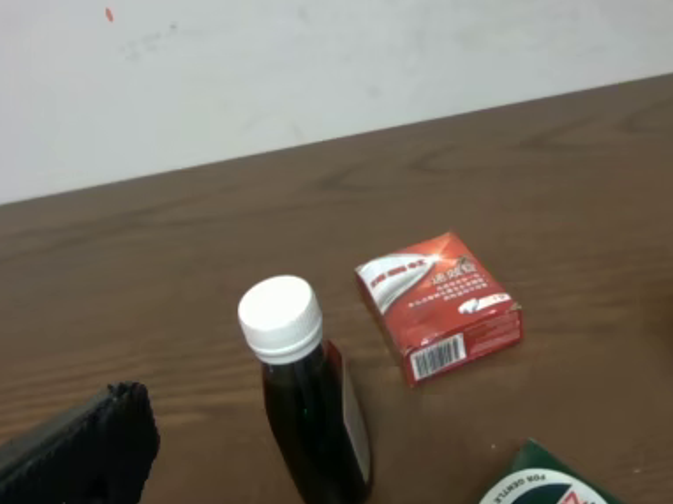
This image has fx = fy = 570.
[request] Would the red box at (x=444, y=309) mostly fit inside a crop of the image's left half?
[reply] no
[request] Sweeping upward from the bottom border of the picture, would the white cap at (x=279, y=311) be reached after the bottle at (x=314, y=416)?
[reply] yes
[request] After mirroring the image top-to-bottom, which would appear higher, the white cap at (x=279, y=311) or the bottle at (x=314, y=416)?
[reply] the bottle
